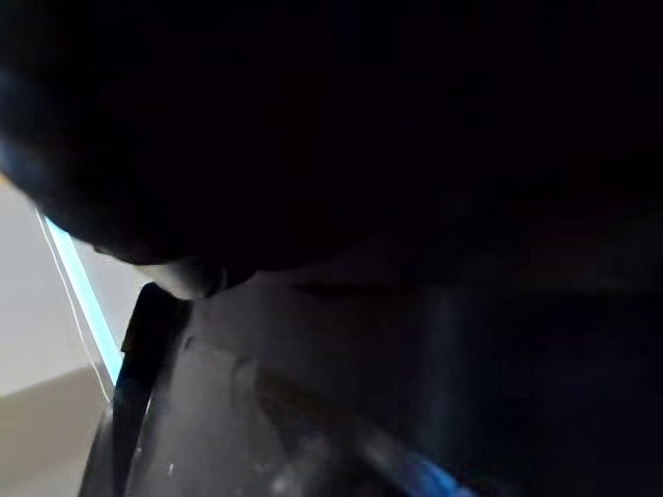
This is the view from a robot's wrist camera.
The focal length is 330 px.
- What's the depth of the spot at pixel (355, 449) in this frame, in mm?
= 97
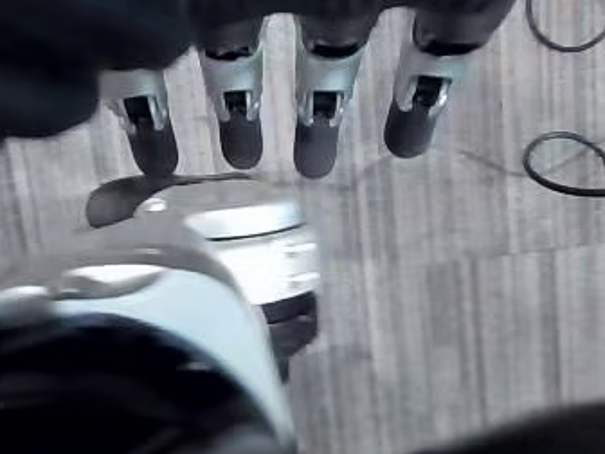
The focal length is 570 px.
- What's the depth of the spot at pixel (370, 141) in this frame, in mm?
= 616
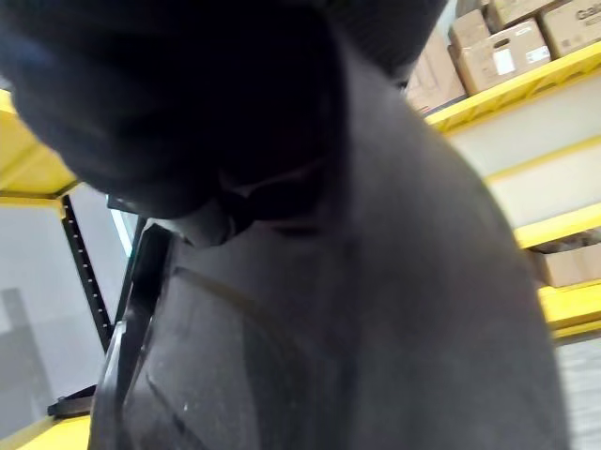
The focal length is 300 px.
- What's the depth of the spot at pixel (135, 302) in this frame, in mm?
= 121
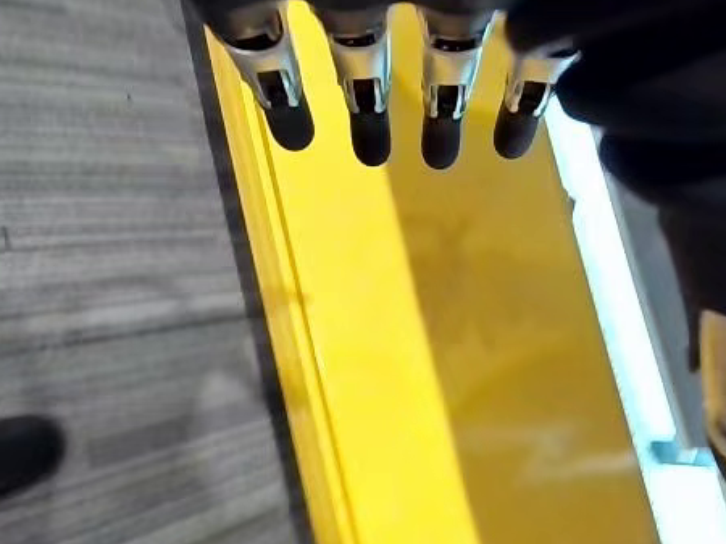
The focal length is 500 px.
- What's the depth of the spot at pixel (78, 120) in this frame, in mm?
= 553
